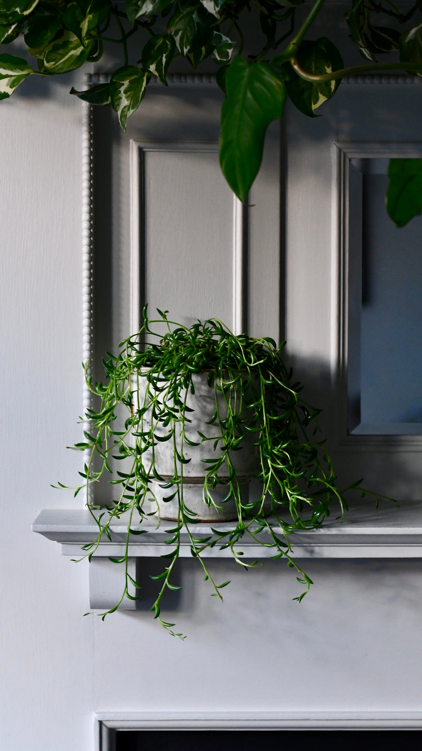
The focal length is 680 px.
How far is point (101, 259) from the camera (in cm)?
80.8
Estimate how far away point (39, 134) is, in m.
0.806
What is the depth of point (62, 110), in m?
0.806
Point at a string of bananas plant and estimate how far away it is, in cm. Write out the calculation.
Location: (230, 434)
Endpoints: (108, 355), (311, 583)
Size in the image = sqrt((311 - 108)^2 + (583 - 355)^2) = 305 px
Real size ≈ 32.4 cm
Distance = focal length * real size / size in the image = 680 * 32.4 / 305 = 72.2 cm
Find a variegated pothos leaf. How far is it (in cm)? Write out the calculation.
Location: (313, 65)
Endpoints: (301, 111), (325, 37)
Size in the image = sqrt((325 - 301)^2 + (111 - 37)^2) = 78 px
Real size ≈ 8.1 cm
Distance = focal length * real size / size in the image = 680 * 8.1 / 78 = 70.6 cm
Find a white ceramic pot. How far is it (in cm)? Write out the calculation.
Location: (200, 454)
Endpoints: (193, 375), (208, 520)
Size in the image = sqrt((208 - 193)^2 + (520 - 375)^2) = 146 px
Real size ≈ 15.5 cm
Distance = focal length * real size / size in the image = 680 * 15.5 / 146 = 72.2 cm
